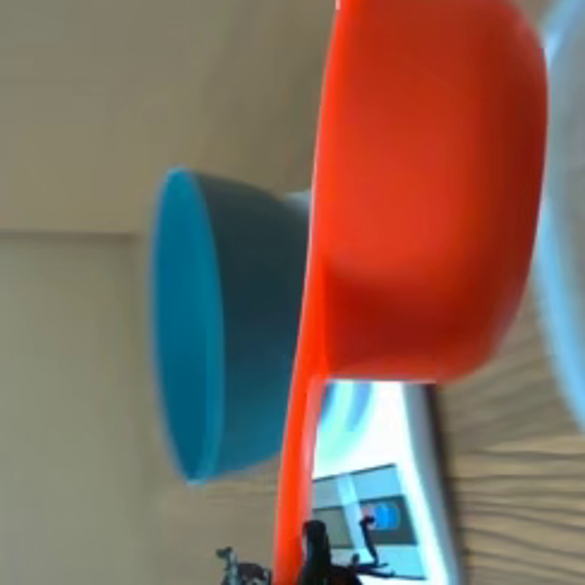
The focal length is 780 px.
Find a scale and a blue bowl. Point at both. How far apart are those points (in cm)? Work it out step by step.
Scale: at (377, 480), depth ≈ 38.6 cm
Blue bowl: at (228, 238), depth ≈ 34.8 cm
Offset in the image plane ≈ 13.5 cm
Depth offset = 38.6 − 34.8 = 3.8 cm
Distance = √(offset in the image plane² + depth offset²) = √(13.5² + 3.8²) = 14.0 cm
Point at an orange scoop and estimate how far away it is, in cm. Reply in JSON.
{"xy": [430, 130], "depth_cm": 10.2}
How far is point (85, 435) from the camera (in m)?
1.141
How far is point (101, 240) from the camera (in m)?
1.193
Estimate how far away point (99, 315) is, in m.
1.175
